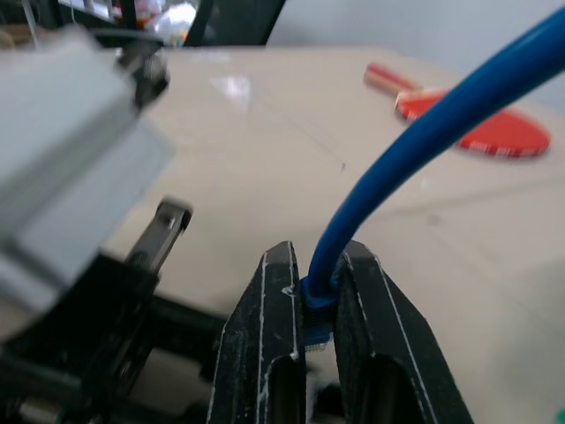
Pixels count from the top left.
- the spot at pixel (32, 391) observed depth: 8.5cm.
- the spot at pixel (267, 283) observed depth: 7.2cm.
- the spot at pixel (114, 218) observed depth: 7.7cm.
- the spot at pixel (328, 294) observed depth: 7.9cm.
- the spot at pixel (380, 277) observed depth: 7.3cm.
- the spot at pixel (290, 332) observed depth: 6.2cm.
